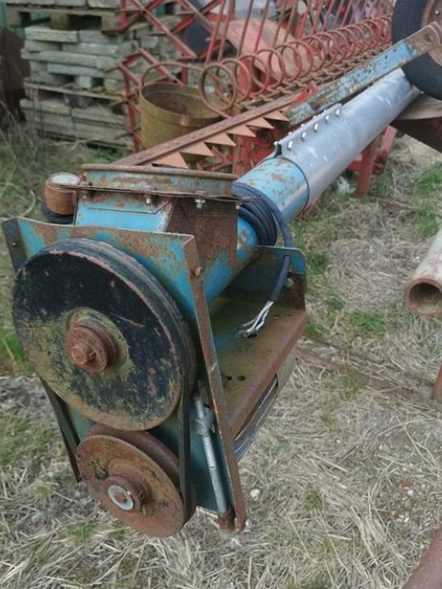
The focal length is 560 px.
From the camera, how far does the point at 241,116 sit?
2.62 meters

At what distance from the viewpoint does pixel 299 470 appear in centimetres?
240

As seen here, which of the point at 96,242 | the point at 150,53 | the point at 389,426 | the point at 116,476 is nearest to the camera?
the point at 96,242

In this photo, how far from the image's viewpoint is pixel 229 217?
120 centimetres

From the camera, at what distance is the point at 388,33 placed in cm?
485

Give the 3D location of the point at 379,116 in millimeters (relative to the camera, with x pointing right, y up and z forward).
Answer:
(755, 850, 2641)

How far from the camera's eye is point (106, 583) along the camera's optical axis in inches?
79.1

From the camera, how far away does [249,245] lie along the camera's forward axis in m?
1.40

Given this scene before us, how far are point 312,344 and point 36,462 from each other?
60.1 inches

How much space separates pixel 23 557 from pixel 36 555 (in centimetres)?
4

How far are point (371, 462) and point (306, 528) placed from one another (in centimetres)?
47

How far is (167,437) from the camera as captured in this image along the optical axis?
121 cm

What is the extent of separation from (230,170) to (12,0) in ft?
9.14

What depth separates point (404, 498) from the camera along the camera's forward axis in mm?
2313

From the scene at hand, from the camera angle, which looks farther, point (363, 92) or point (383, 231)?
point (383, 231)

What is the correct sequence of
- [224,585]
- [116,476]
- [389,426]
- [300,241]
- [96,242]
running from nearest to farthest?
1. [96,242]
2. [116,476]
3. [224,585]
4. [389,426]
5. [300,241]

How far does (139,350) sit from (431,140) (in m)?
2.80

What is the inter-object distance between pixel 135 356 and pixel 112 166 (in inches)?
15.0

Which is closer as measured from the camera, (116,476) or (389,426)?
(116,476)

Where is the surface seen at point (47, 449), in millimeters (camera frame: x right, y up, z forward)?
(-749, -670, 2474)

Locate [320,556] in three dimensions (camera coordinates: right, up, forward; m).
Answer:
(0.36, -0.95, 2.07)

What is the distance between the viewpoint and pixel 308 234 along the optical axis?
4122 millimetres
